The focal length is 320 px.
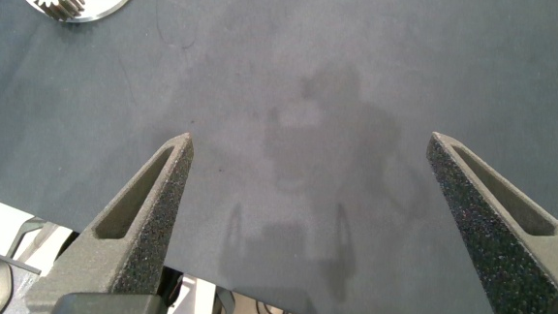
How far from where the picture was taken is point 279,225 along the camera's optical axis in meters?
0.31

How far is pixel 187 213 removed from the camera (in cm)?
31.3

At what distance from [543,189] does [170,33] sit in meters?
0.43

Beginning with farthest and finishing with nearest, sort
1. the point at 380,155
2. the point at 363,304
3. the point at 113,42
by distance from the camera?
the point at 113,42 > the point at 380,155 > the point at 363,304

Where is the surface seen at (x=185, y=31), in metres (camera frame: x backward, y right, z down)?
(-0.348, -0.103, -0.139)

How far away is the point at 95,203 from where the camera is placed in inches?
12.37

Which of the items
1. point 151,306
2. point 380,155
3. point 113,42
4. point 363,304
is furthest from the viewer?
point 113,42

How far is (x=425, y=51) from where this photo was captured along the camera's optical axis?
1.130 ft

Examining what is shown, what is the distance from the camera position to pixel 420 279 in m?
0.30

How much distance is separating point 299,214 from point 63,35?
0.32 meters

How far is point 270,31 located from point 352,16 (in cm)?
9.3

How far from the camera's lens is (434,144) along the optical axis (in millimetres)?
121

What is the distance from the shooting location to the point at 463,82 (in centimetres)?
33.8

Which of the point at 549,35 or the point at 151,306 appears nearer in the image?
the point at 151,306

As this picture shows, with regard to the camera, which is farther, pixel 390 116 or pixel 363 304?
pixel 390 116

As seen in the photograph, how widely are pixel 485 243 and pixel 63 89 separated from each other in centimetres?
39.3

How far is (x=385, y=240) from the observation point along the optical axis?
1.013 ft

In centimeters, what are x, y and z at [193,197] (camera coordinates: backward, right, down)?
(-31.6, -8.6, 4.0)

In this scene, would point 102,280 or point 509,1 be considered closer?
point 102,280

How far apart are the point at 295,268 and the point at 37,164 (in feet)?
0.93

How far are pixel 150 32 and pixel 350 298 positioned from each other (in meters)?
0.35

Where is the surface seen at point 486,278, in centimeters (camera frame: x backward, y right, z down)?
(-8.9, 6.0, 3.5)

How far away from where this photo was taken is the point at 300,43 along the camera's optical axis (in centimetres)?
34.5
